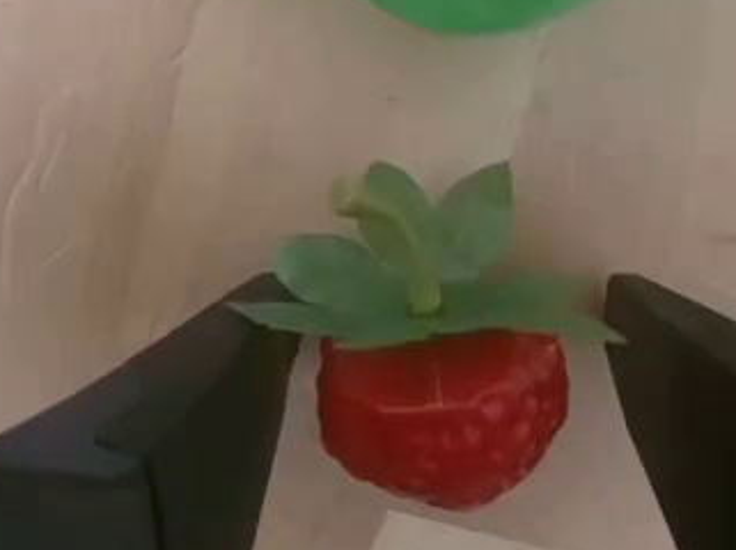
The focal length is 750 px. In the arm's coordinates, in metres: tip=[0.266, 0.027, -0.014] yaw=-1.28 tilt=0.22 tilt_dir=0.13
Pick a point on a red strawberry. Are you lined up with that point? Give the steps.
Red strawberry: pixel (441, 409)
Going straight down, the gripper lands at: (437, 323)
Offset right in the image ≈ -0.002 m
Offset up in the image ≈ -0.005 m
Image right, in the arm's axes = (cos(yaw), sin(yaw)) = (cos(-1.28), sin(-1.28)) = (0.287, -0.958)
Image up, in the arm's axes = (-sin(yaw), cos(yaw)) = (0.958, 0.287)
Move = offset right × image right + offset up × image up = -0.002 × (0.287, -0.958) + (-0.005) × (0.958, 0.287) = (-0.005, 0.000) m
Goal = tip + move = (0.266, 0.027) + (-0.005, 0.000) = (0.261, 0.027) m
Distance to move = √((-0.005)² + 0.000²) = 0.005 m
Lined up (within 0.02 m)? 0.005 < 0.02, so yes
